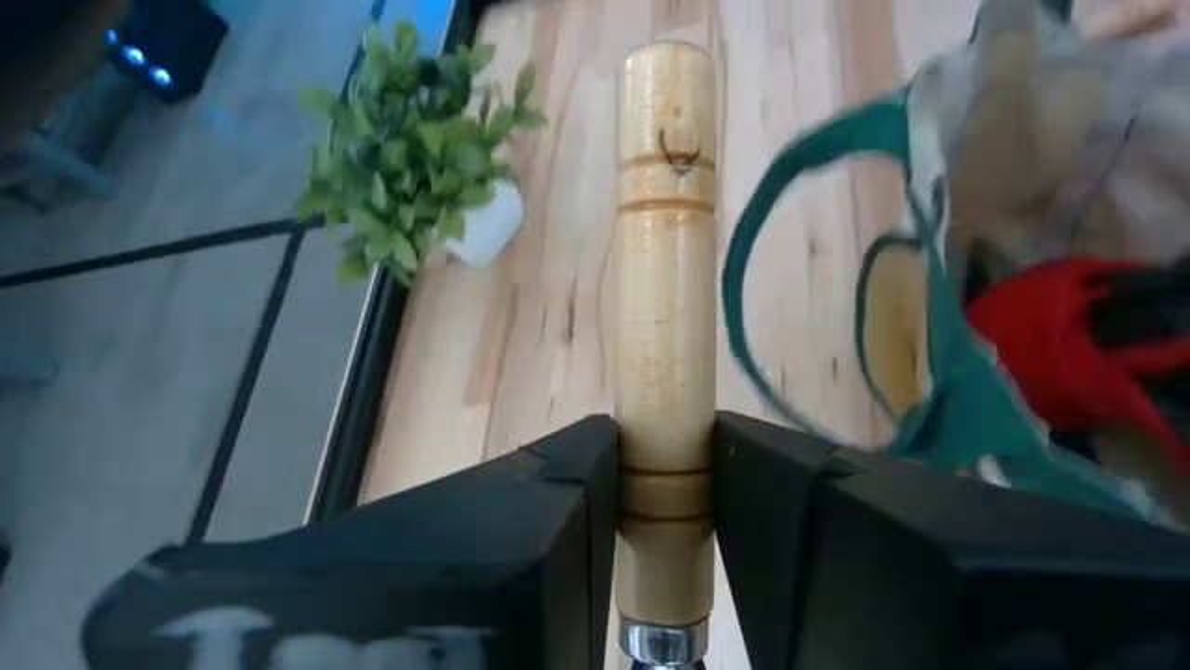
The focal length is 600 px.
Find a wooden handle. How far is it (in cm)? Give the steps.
Pixel: (662, 328)
Edge pixels: (661, 624), (666, 43)
Apparent span = √((666 - 661)² + (624 - 43)²) = 581 px
Actual span ≈ 9.6 cm
Distance from the camera = focal length × actual span / apparent span = 600 × 9.6 / 581 = 9.9 cm
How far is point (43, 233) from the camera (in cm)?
295.2
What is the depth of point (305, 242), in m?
2.069
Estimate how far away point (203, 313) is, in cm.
215.1
